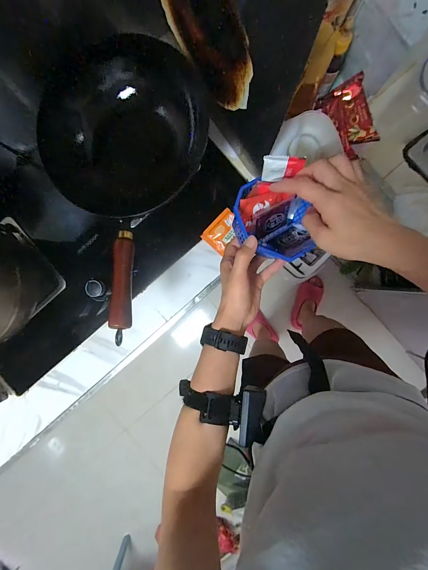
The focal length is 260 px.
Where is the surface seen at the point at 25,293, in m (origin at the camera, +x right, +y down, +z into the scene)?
(-0.371, 0.017, 0.514)

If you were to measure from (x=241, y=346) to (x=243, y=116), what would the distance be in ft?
1.58

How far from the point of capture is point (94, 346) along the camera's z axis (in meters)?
0.63

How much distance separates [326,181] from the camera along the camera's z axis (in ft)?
0.97

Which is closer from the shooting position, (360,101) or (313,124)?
(313,124)

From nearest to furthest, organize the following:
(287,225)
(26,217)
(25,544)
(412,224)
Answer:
(287,225), (412,224), (26,217), (25,544)

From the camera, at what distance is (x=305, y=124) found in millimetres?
500

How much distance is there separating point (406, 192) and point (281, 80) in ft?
1.20

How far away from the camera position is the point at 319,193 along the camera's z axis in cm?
28.3

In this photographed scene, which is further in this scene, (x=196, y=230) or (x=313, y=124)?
(x=196, y=230)

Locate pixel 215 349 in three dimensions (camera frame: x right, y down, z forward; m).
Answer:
(0.002, 0.085, 0.345)

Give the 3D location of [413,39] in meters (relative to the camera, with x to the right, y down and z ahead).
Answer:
(0.326, -0.400, 0.425)

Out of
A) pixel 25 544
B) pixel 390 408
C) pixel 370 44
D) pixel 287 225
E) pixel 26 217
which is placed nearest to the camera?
pixel 390 408

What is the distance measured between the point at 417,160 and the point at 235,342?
606mm

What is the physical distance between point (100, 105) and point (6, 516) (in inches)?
91.19

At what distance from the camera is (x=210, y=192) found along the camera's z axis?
64.2cm

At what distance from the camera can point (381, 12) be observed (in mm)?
429

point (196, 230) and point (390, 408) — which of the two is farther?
point (196, 230)

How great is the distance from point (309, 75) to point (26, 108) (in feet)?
2.10

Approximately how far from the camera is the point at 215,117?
1.809 ft

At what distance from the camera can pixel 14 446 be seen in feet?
2.11

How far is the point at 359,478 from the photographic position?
25.5 centimetres

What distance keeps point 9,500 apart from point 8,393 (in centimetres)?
163.9
